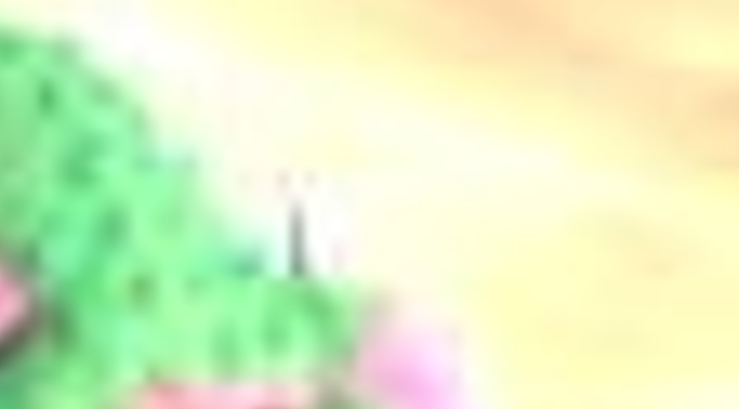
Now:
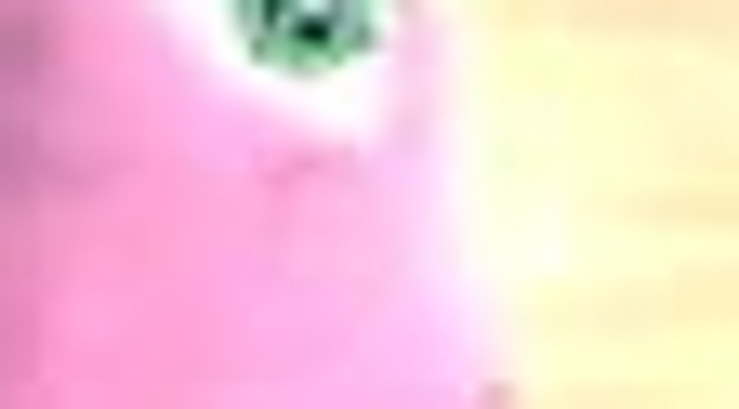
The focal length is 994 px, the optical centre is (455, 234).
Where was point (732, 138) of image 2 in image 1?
[551, 404]
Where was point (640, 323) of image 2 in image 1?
out of view
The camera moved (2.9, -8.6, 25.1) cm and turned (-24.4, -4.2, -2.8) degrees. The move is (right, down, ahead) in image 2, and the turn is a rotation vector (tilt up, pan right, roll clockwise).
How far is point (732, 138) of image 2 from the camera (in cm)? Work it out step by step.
Match in image 1: (551, 404)
Lens distortion: small
Corrected for the turn = (551, 404) rotated by (24.4, 4.2, 2.8) degrees = (631, -21)
Shift in y = -21 - 138 = -159 px
Pixels from centre = -21 - 234 = -255 px
Depth = (focal length * move down - pixels from centre * move ahead) / shift = (994 * (-8.6) - (-255) * 25.1) / (-159) = (-8548.4 - (-6400.5)) / (-159) = -2147.9 / (-159) = 13.5 cm
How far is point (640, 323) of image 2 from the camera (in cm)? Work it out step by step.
Match in image 1: out of view, so can't triangulate
Estimated depth ≈ 14.1 cm
